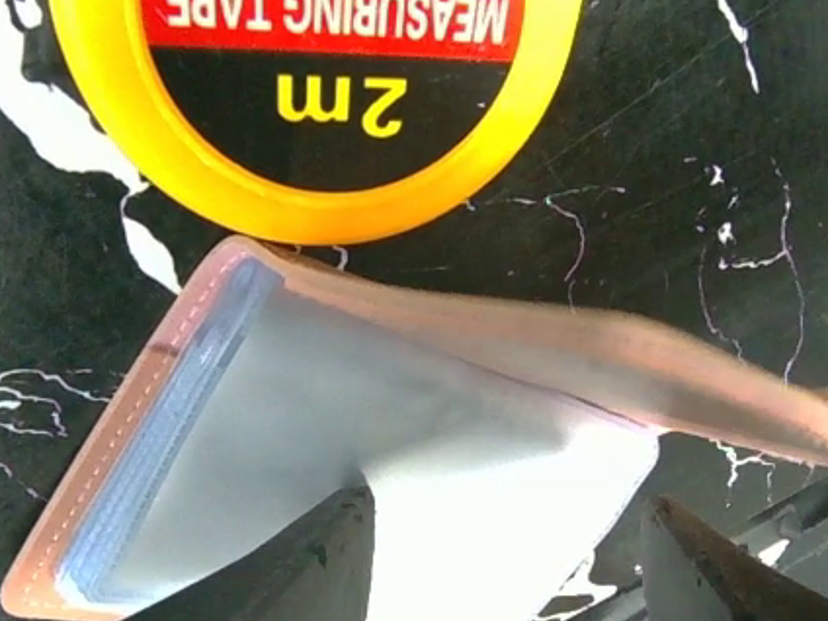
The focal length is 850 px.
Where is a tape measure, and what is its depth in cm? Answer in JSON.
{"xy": [319, 69], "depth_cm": 9.0}
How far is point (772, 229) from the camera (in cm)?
16.2
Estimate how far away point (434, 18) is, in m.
0.091
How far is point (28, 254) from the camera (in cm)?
11.2
